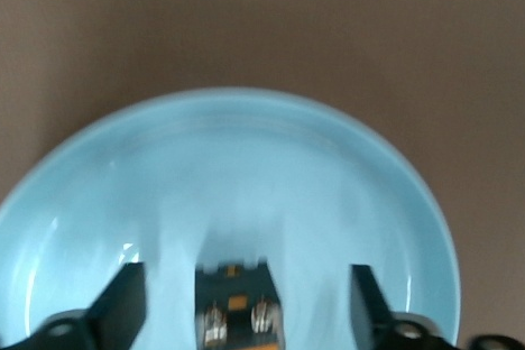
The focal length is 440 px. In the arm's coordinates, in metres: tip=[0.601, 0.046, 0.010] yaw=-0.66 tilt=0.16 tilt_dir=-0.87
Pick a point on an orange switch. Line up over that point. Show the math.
Orange switch: pixel (238, 324)
Where the gripper would land: (247, 296)
Gap right in the image ≈ -0.005 m
Gap up in the image ≈ 0.000 m
Image right, in the arm's axes = (cos(yaw), sin(yaw)) = (cos(-0.66), sin(-0.66)) = (0.790, -0.613)
Image up, in the arm's axes = (-sin(yaw), cos(yaw)) = (0.613, 0.790)
Move = gap right * image right + gap up * image up = -0.005 * (0.790, -0.613) + 0.000 * (0.613, 0.790) = (-0.004, 0.003) m
Goal = tip + move = (0.601, 0.046) + (-0.004, 0.003) = (0.597, 0.049) m
Distance to move = sqrt((-0.004)^2 + 0.003^2) = 0.005 m
Lined up already (within 0.02 m)? 0.005 < 0.02, so yes
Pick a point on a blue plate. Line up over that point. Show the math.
Blue plate: pixel (68, 183)
Where the gripper would land: (247, 296)
Gap right in the image ≈ -0.062 m
Gap up in the image ≈ 0.046 m
Image right, in the arm's axes = (cos(yaw), sin(yaw)) = (cos(-0.66), sin(-0.66)) = (0.790, -0.613)
Image up, in the arm's axes = (-sin(yaw), cos(yaw)) = (0.613, 0.790)
Move = gap right * image right + gap up * image up = -0.062 * (0.790, -0.613) + 0.046 * (0.613, 0.790) = (-0.021, 0.074) m
Goal = tip + move = (0.601, 0.046) + (-0.021, 0.074) = (0.580, 0.120) m
Distance to move = sqrt((-0.021)^2 + 0.074^2) = 0.077 m
Lined up already (within 0.02 m)? 0.077 >= 0.02, so no
